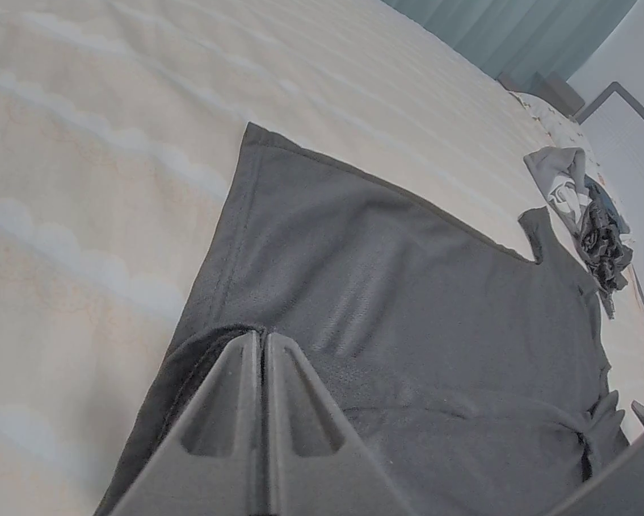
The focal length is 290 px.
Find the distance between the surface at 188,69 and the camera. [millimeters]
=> 193 mm
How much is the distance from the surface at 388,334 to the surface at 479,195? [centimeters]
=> 26.9 cm
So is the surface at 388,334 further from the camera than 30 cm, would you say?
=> no
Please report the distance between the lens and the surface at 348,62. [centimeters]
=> 35.9 cm
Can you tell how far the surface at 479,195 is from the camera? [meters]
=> 0.363 m
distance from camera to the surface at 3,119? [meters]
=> 0.096 m
